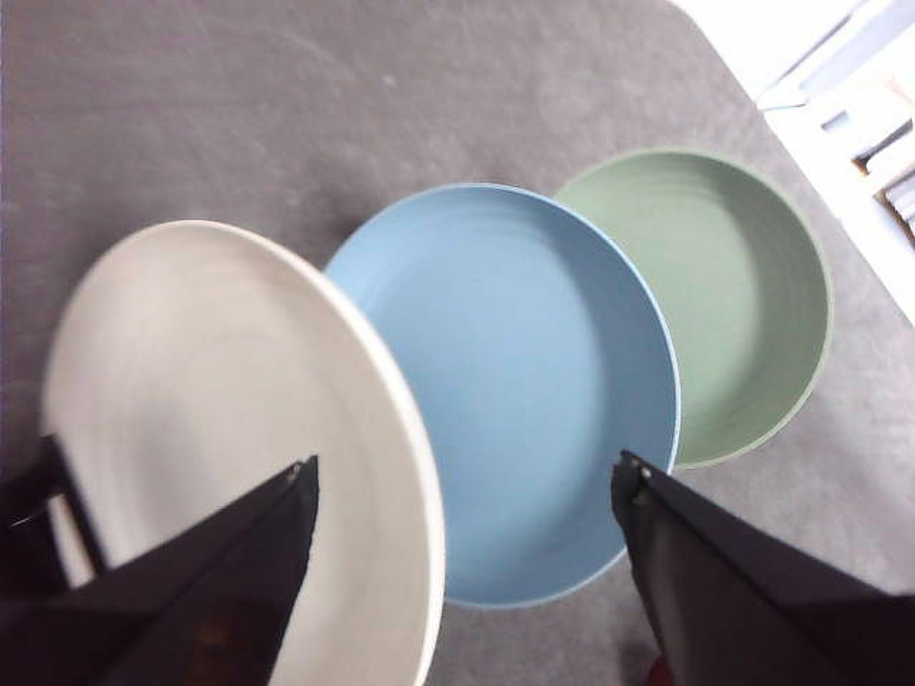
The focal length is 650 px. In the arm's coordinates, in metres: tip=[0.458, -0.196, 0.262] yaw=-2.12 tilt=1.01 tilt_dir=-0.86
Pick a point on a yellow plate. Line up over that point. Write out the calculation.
Yellow plate: pixel (215, 429)
Going straight down, the gripper lands at: (239, 668)
Offset right in the image ≈ -0.040 m
Offset up in the image ≈ 0.074 m
Image right, in the arm's axes = (cos(yaw), sin(yaw)) = (cos(-2.12), sin(-2.12)) = (-0.522, -0.853)
Image up, in the arm's axes = (-sin(yaw), cos(yaw)) = (0.853, -0.522)
Move = offset right × image right + offset up × image up = -0.040 × (-0.522, -0.853) + 0.074 × (0.853, -0.522) = (0.084, -0.005) m
Target = tip + move = (0.458, -0.196) + (0.084, -0.005) = (0.542, -0.201) m
Distance to move = √(0.084² + (-0.005)²) = 0.084 m
Lined up to begin with (within 0.02 m)? 0.084 ≥ 0.02, so no
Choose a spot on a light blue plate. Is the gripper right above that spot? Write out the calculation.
Light blue plate: pixel (528, 386)
Going straight down, the gripper lands at: (239, 668)
Offset right in the image ≈ 0.099 m
Offset up in the image ≈ 0.117 m
Image right, in the arm's axes = (cos(yaw), sin(yaw)) = (cos(-2.12), sin(-2.12)) = (-0.522, -0.853)
Image up, in the arm's axes = (-sin(yaw), cos(yaw)) = (0.853, -0.522)
Move = offset right × image right + offset up × image up = 0.099 × (-0.522, -0.853) + 0.117 × (0.853, -0.522) = (0.048, -0.146) m
Target = tip + move = (0.458, -0.196) + (0.048, -0.146) = (0.506, -0.342) m
Distance to move = √(0.048² + (-0.146)²) = 0.154 m
Lined up (within 0.02 m)? 0.154 ≥ 0.02, so no
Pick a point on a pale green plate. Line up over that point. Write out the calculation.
Pale green plate: pixel (715, 287)
Going straight down, the gripper lands at: (239, 668)
Offset right in the image ≈ 0.230 m
Offset up in the image ≈ 0.211 m
Image right, in the arm's axes = (cos(yaw), sin(yaw)) = (cos(-2.12), sin(-2.12)) = (-0.522, -0.853)
Image up, in the arm's axes = (-sin(yaw), cos(yaw)) = (0.853, -0.522)
Move = offset right × image right + offset up × image up = 0.230 × (-0.522, -0.853) + 0.211 × (0.853, -0.522) = (0.060, -0.306) m
Target = tip + move = (0.458, -0.196) + (0.060, -0.306) = (0.518, -0.502) m
Distance to move = √(0.060² + (-0.306)²) = 0.312 m
Lined up to begin with (within 0.02 m)? 0.312 ≥ 0.02, so no
